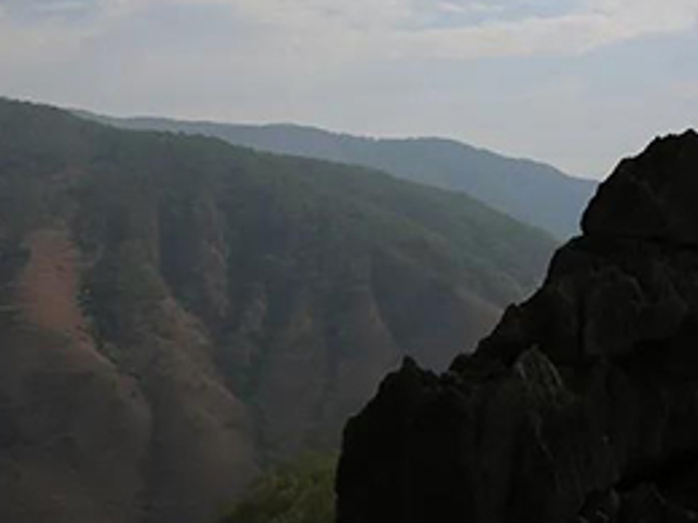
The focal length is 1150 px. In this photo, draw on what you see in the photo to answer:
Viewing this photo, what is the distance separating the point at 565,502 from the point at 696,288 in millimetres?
7328

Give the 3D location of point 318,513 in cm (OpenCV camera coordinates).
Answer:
(-151, 1287, 5853)

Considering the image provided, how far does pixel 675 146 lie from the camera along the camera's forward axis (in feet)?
87.8

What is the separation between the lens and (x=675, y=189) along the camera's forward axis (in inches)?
1040

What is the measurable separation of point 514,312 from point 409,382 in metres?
5.01

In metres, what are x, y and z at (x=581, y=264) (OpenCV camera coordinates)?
(5.23, 0.07, 25.61)

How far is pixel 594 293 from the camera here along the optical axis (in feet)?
76.7

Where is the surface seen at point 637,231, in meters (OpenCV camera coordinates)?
(6.65, -0.67, 26.19)

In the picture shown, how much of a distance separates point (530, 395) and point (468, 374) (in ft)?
5.83

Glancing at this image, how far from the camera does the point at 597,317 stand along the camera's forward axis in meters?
23.1

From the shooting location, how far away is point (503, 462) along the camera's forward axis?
19008 millimetres

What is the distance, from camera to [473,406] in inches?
755

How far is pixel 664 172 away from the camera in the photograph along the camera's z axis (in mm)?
26659

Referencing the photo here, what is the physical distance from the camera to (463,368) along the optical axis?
71.0ft

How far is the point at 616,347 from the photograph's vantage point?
23.0 m
